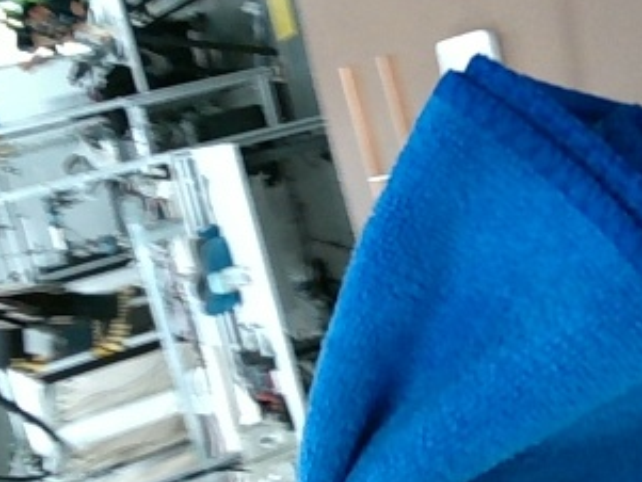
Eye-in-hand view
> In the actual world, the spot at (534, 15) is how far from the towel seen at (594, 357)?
~65.5 cm.
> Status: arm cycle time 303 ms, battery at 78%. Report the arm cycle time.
303 ms
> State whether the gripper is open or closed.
The gripper's fingers can't be seen in this photo, so I can't tell whether it is open or closed.
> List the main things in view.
Blue towel, brown surface, two thin tan strips, white object, metal frames, cluttered background
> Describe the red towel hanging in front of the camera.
The towel is blue, not red.
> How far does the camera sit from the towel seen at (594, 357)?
~14.0 cm.
